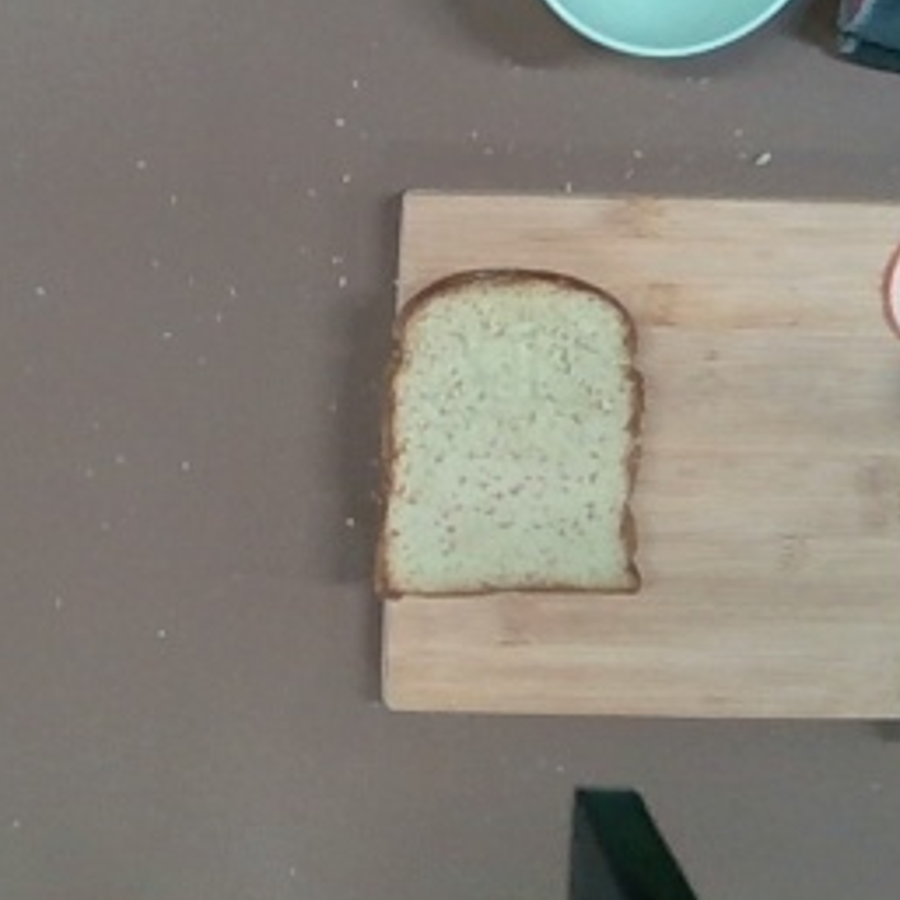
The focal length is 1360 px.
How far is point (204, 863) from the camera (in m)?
0.655
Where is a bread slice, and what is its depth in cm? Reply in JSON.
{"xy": [513, 425], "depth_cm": 58.4}
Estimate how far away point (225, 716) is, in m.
0.637
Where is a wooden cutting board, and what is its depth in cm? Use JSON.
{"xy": [775, 499], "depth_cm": 59.1}
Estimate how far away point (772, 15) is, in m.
0.502
